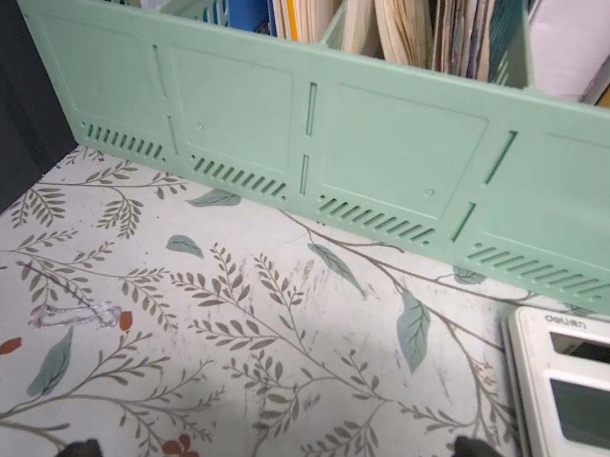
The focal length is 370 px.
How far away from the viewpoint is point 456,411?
154mm

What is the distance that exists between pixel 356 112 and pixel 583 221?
0.335 feet

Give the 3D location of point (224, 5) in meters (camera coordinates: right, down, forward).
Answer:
(-0.050, -0.126, 0.228)

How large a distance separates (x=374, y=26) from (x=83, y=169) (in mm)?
188

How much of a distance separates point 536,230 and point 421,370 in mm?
77

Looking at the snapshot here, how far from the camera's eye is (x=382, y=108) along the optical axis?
159mm

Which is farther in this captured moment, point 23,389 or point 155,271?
point 155,271

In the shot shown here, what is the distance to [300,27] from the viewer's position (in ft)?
0.716

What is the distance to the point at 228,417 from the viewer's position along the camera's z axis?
14.3 centimetres

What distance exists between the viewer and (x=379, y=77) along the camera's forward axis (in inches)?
5.98

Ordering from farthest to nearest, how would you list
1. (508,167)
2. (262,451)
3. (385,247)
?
(385,247) > (508,167) > (262,451)

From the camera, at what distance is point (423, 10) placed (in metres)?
0.201

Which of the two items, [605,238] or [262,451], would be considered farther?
[605,238]

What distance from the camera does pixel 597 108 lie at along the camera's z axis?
13.9 cm

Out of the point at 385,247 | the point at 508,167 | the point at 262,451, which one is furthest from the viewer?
the point at 385,247

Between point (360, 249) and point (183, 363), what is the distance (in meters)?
0.106

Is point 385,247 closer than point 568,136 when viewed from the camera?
No

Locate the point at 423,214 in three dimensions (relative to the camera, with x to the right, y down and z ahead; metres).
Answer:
(0.056, -0.006, 0.187)

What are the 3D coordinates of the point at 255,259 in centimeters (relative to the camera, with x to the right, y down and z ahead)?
(-2.7, 1.6, 19.3)

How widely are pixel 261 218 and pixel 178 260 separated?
0.052 meters

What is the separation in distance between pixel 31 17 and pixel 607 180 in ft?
0.888

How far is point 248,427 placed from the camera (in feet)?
0.463

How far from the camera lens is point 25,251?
18.3 centimetres
